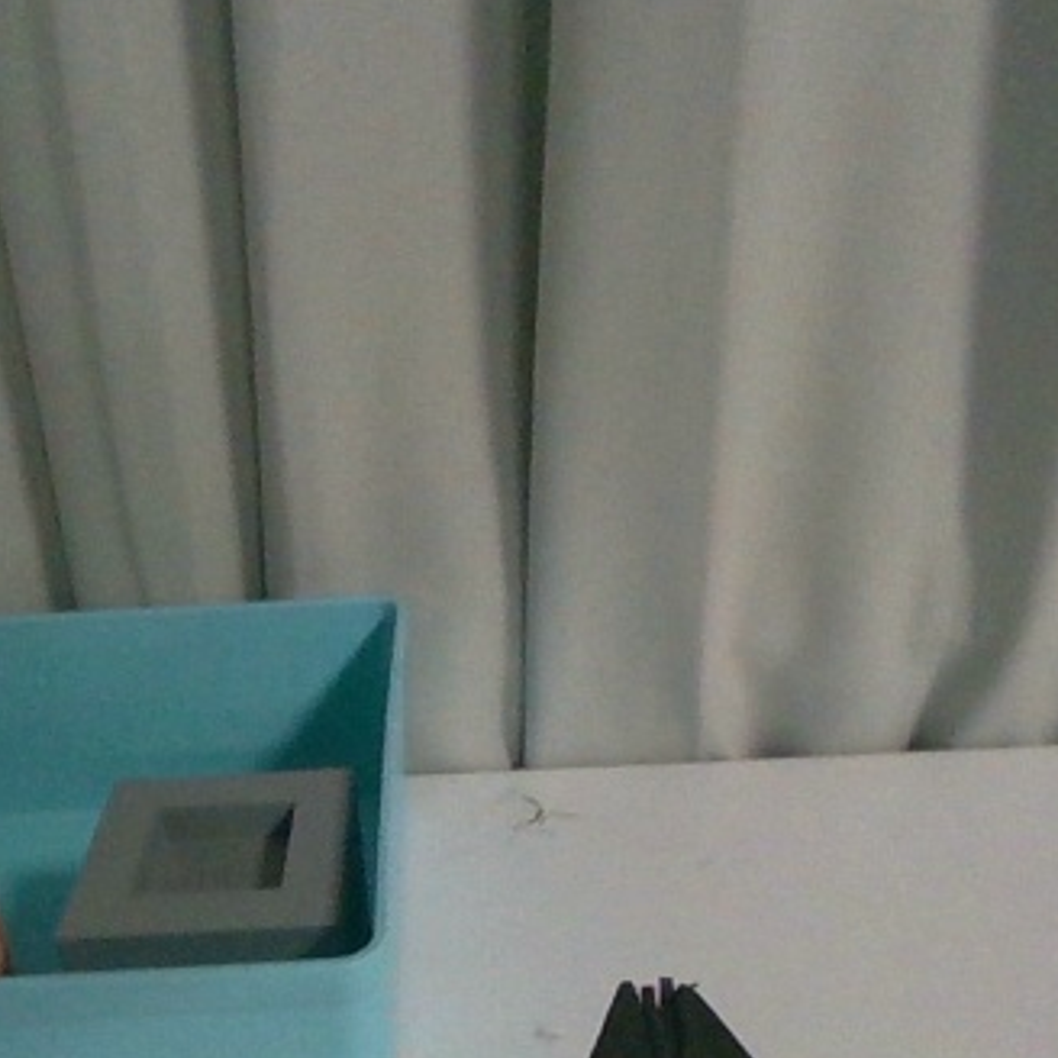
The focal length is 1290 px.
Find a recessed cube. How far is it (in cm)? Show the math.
Position in the image: (201, 869)
Edge pixels: (81, 876), (345, 862)
Size in the image = √((345 − 81)² + (876 − 862)²) = 264 px
Actual size ≈ 8.9 cm
Depth = focal length × actual size ÷ size in the image = 1290 × 8.9 ÷ 264 = 43.5 cm
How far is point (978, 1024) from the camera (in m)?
0.476
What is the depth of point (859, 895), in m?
0.539
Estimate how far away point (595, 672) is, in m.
0.590
